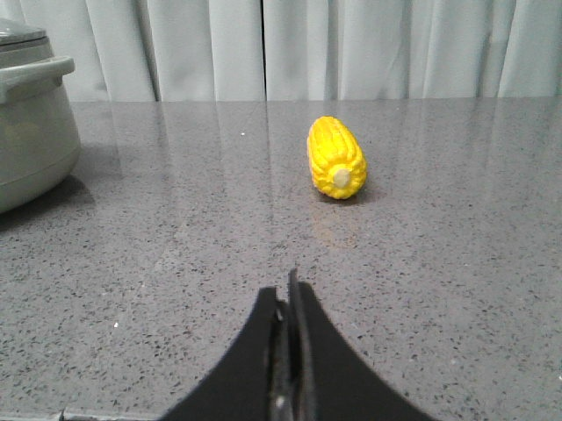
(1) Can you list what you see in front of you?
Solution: I see an ear of yellow corn and part of a rounded grey-green object on a speckled grey surface, with white panels behind and my dark gripper in front.
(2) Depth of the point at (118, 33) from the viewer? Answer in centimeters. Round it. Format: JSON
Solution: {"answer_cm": 73}
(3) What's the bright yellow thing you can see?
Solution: An ear of corn
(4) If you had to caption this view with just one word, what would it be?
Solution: Corn
